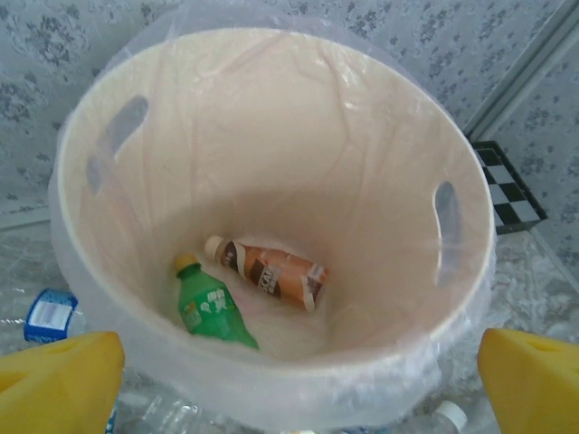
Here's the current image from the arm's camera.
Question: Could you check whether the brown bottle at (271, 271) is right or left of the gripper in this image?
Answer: Left.

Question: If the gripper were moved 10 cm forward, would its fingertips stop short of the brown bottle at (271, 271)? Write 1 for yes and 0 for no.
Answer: 1

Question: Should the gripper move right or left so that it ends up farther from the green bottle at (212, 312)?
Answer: Right.

